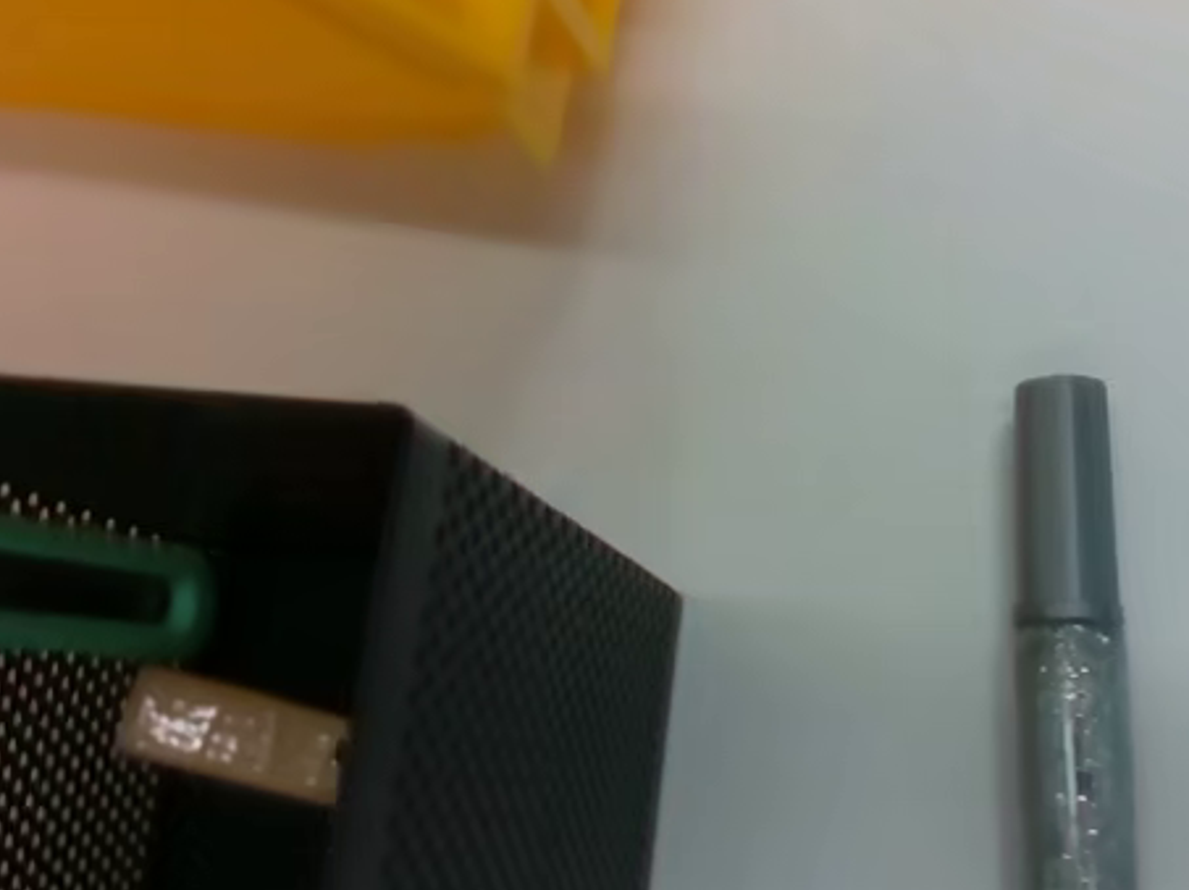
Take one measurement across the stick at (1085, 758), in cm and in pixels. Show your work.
Physical size ≈ 1.4 cm
Opposite edges: (1019, 761), (1132, 757)
Apparent size = √((1132 − 1019)² + (761 − 757)²) = 113 px
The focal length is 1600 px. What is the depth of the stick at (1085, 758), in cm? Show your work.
Depth = focal length × physical size ÷ apparent size = 1600 × 1.4 ÷ 113 = 19.8 cm
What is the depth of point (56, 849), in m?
0.21
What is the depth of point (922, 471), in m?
0.22
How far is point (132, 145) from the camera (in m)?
0.25
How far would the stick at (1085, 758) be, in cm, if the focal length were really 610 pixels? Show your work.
Depth = focal length × physical size ÷ apparent size = 610 × 1.4 ÷ 113 = 7.6 cm
